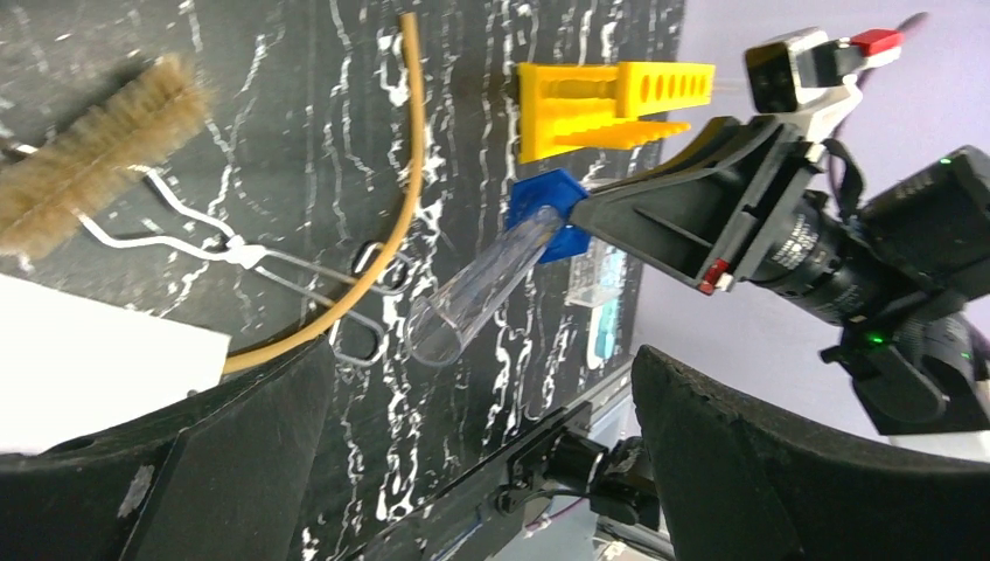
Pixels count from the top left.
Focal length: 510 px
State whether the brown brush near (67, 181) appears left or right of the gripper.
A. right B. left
B

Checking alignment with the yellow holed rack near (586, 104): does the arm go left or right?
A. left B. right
B

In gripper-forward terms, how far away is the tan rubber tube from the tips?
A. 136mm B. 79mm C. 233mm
A

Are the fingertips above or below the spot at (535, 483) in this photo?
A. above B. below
A

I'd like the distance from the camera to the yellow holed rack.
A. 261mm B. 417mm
B

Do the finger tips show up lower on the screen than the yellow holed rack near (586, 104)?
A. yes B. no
A

